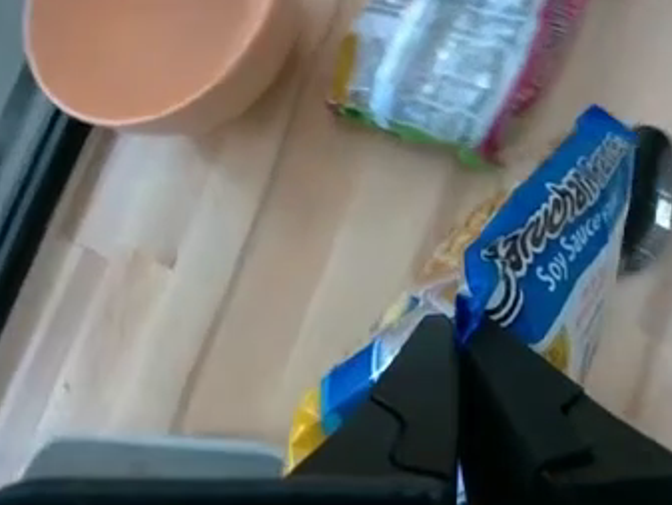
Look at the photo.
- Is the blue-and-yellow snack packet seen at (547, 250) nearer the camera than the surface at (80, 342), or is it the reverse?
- the blue-and-yellow snack packet seen at (547, 250)
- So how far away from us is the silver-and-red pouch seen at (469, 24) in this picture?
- 11.6 inches
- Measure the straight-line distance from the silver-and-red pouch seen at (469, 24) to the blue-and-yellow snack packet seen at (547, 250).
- 8.0 inches
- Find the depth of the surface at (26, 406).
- 15.7 inches
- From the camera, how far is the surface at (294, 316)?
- 13.5 inches
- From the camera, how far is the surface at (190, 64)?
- 15.0 inches
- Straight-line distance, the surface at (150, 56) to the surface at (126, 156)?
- 2.5 inches
